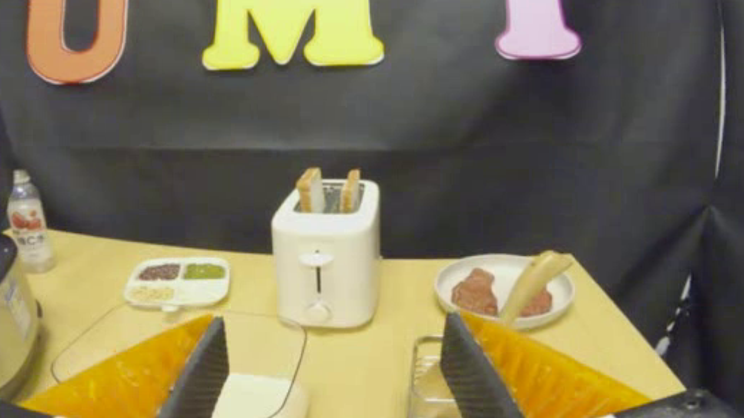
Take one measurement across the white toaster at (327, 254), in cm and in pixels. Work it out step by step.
True span ≈ 12.9 cm
Edge pixels: (273, 254), (379, 254)
Span in the image = 379 - 273 = 106 px
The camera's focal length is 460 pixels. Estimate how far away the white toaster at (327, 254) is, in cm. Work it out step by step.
Depth = focal length * true span / span in the image = 460 * 12.9 / 106 = 56.0 cm
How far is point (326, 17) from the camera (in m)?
0.837
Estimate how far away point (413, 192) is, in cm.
83.7
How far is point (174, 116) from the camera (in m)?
0.870
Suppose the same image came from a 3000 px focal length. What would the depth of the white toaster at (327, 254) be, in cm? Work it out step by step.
Depth = focal length * true span / span in the image = 3000 * 12.9 / 106 = 365.1 cm
